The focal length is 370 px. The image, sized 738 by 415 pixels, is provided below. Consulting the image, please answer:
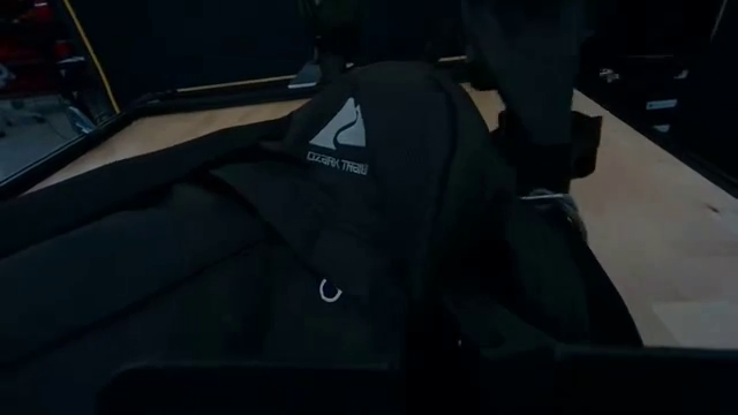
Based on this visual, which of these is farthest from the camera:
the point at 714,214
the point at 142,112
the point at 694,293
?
the point at 142,112

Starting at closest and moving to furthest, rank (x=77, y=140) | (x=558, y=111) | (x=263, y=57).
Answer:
(x=558, y=111)
(x=77, y=140)
(x=263, y=57)

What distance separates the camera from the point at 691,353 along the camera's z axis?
34 mm

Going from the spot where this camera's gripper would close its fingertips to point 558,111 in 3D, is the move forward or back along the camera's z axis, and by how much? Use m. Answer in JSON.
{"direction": "forward", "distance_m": 0.029}

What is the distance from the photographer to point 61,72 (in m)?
2.471

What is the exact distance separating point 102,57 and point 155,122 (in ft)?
3.429

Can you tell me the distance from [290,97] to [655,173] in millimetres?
530

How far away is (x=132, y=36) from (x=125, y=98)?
244 millimetres

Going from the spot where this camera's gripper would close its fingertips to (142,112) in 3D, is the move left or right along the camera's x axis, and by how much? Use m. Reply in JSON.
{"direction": "left", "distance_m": 0.424}

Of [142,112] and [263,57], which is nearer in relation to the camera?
[142,112]

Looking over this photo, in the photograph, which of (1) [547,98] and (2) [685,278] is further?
(2) [685,278]

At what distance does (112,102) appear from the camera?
4.761ft

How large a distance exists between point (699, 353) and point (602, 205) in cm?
31.2

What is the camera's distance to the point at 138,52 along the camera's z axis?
4.429 feet

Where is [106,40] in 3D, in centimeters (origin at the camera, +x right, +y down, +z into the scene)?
(-95.7, -61.5, 133.3)

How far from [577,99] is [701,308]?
36.4 cm

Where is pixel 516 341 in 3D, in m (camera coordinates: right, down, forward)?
(0.023, 0.021, 0.060)

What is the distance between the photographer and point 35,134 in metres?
3.379

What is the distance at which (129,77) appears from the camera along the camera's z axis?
1.399 metres

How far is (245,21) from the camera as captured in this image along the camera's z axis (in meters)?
1.277

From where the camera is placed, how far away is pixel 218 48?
4.356ft

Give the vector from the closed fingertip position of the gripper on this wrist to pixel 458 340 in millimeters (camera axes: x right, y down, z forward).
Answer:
(5, 4, -44)

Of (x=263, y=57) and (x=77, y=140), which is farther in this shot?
(x=263, y=57)

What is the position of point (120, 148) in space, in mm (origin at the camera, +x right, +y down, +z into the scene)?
(-375, -94, 552)

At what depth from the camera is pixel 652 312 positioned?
215 millimetres

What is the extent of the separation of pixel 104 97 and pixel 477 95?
1522mm

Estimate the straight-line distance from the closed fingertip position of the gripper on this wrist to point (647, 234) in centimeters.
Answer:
24.9
